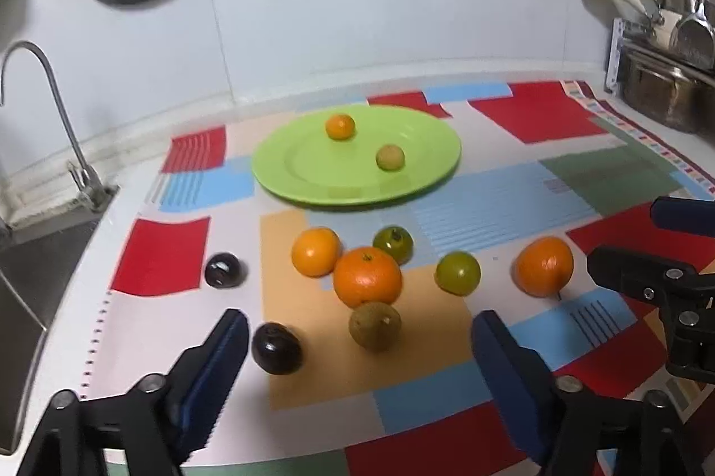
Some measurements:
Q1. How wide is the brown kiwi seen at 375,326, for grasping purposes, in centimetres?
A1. My estimate is 2.8 centimetres.

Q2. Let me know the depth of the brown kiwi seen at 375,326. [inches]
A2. I'd say 6.9 inches.

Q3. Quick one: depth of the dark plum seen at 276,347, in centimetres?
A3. About 16.9 centimetres.

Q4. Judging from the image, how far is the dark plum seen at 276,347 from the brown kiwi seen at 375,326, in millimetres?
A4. I get 53 millimetres.

